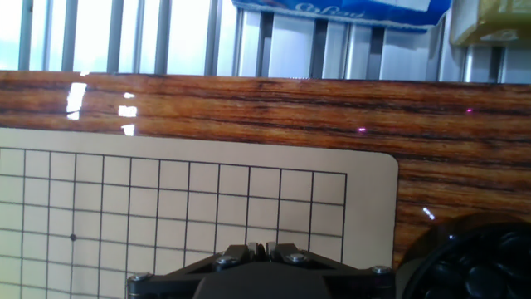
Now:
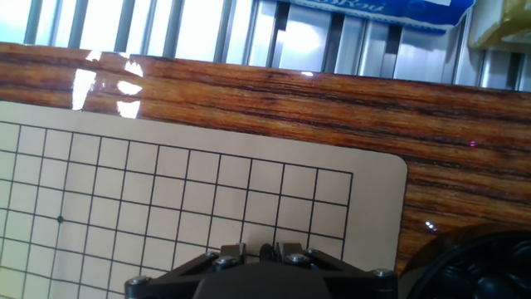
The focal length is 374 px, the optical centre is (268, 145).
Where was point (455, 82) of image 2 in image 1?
[440, 78]
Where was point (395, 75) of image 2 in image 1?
[381, 76]
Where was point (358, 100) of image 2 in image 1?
[347, 103]
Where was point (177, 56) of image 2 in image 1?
[168, 71]
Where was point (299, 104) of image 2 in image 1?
[290, 110]
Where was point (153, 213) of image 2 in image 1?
[161, 225]
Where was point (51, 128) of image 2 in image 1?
[55, 150]
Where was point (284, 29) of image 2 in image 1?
[270, 36]
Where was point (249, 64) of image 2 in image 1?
[239, 74]
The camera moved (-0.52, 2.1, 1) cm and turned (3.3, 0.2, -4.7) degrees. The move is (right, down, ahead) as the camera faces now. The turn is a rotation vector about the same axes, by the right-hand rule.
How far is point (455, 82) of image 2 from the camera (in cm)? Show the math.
Same point in image 1: (440, 78)
Lens distortion: small
With the camera's turn undone = (440, 78) rotated by (-3.3, -0.2, 4.7) degrees = (441, 114)
Shift in y = 114 - 82 = 32 px
Pixels from centre = 114 - 145 = -31 px
Depth = (focal length * move down - pixels from centre * move ahead) / shift = (374 * 2.1 - (-31) * 1) / 32 = (785.4 - (-31)) / 32 = 816.4 / 32 = 25.5 cm
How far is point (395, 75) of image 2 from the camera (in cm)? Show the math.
Same point in image 1: (381, 76)
Lens distortion: small
With the camera's turn undone = (381, 76) rotated by (-3.3, -0.2, 4.7) degrees = (383, 107)
Shift in y = 107 - 75 = 32 px
Pixels from centre = 107 - 145 = -38 px
Depth = (focal length * move down - pixels from centre * move ahead) / shift = (374 * 2.1 - (-38) * 1) / 32 = (785.4 - (-38)) / 32 = 823.4 / 32 = 25.7 cm
